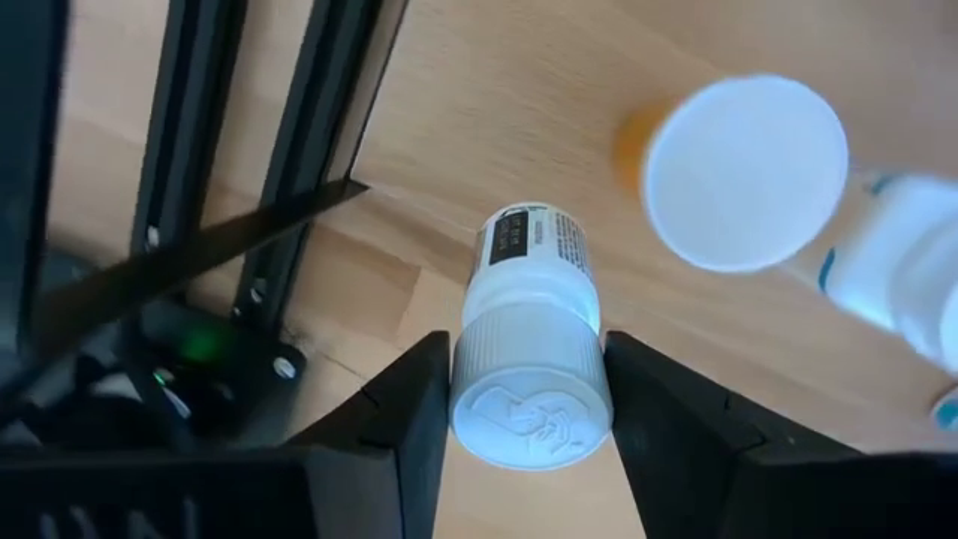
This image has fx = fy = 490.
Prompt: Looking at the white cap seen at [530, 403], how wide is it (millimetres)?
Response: 30

